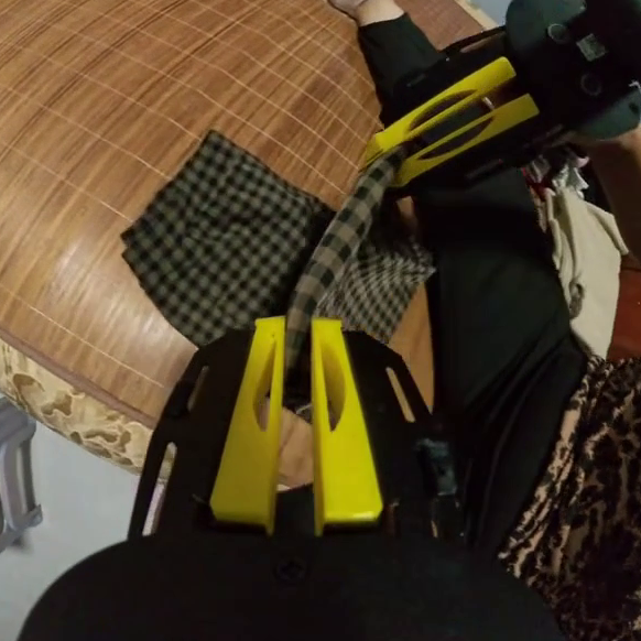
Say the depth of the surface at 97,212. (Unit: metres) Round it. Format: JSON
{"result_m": 0.30}

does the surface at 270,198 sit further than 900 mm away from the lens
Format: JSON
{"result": false}

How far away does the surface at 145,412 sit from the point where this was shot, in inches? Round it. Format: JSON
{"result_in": 12}

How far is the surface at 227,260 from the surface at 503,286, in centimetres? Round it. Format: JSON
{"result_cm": 42}

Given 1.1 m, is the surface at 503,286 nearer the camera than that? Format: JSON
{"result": true}

